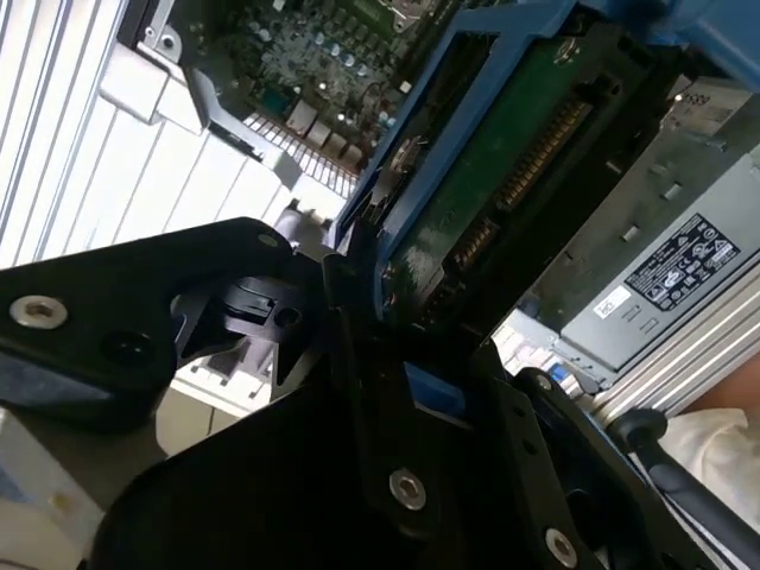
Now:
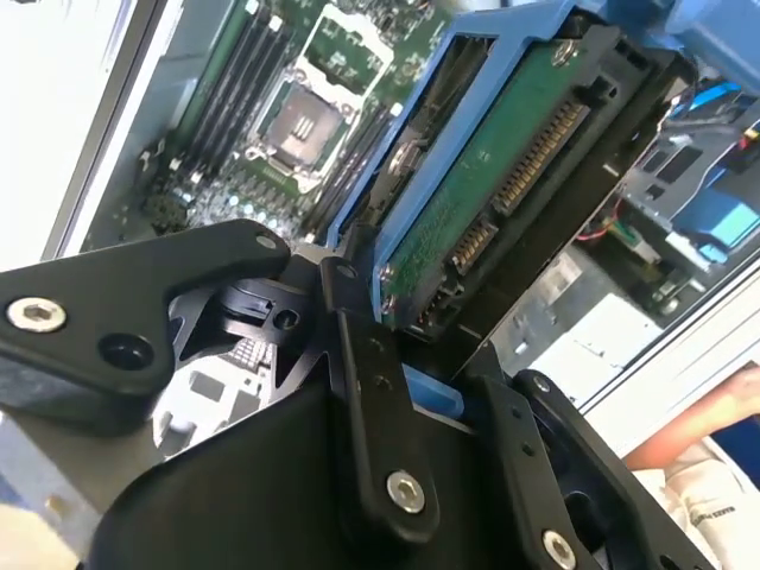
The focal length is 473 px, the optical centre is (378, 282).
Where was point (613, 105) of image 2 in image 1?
moved
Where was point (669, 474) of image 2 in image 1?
[749, 415]
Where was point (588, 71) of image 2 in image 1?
moved
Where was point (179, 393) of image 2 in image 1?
hidden
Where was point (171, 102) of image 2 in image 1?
out of view
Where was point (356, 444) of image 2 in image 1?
on the gripper
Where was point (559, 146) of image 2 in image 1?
moved
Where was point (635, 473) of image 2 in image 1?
[718, 411]
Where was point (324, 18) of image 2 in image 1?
out of view
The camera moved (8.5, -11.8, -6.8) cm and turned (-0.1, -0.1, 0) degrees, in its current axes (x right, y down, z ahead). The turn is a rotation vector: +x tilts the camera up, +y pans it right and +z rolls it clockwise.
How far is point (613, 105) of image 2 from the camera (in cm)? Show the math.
Same point in image 1: it moved, so can't triangulate
Estimated depth ~ 8.6 cm
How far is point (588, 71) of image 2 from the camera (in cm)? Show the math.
Same point in image 1: it moved, so can't triangulate
Estimated depth ~ 8.7 cm
